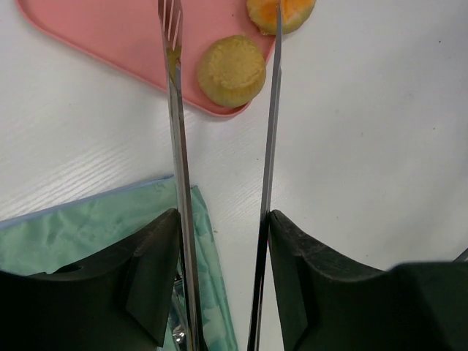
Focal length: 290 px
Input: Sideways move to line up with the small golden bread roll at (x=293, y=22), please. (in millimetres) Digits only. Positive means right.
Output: 60
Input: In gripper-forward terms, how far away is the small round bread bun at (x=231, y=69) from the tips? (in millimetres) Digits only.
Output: 153
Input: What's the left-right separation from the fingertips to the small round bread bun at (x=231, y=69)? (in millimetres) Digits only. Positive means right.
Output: 2
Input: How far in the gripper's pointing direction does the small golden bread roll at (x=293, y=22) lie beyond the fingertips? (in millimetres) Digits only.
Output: 197
